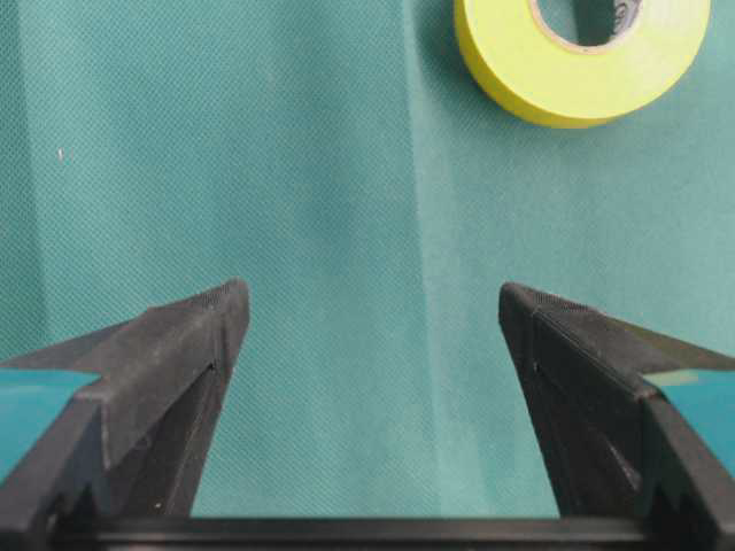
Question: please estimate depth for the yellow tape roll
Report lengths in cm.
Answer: 21.7cm

